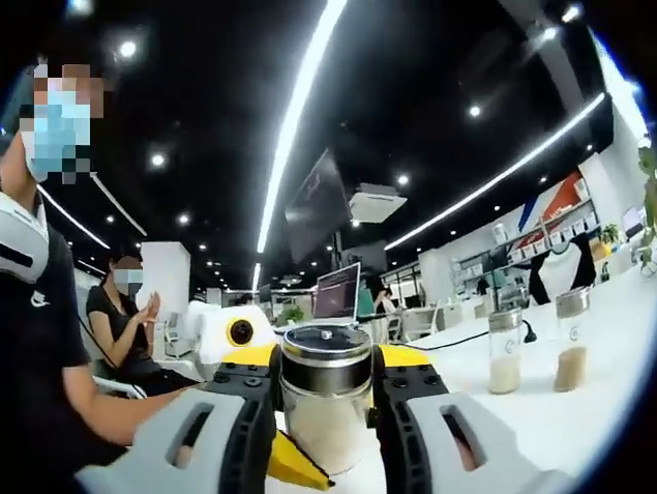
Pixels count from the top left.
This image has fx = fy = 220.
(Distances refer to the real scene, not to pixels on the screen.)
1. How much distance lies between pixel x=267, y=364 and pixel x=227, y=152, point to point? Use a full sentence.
The actual distance between pixel x=267, y=364 and pixel x=227, y=152 is close to 3.02 meters.
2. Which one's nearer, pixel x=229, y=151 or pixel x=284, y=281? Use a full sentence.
Weighing pixel x=229, y=151 against pixel x=284, y=281 for camera distance, the nearer is pixel x=229, y=151.
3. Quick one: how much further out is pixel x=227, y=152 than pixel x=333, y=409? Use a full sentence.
The range offset of pixel x=227, y=152 beyond pixel x=333, y=409 is 2.39 meters.
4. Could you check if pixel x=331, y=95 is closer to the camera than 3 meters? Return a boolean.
true
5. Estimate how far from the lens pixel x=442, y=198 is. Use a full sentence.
Pixel x=442, y=198 sits 4.02 meters from the camera.
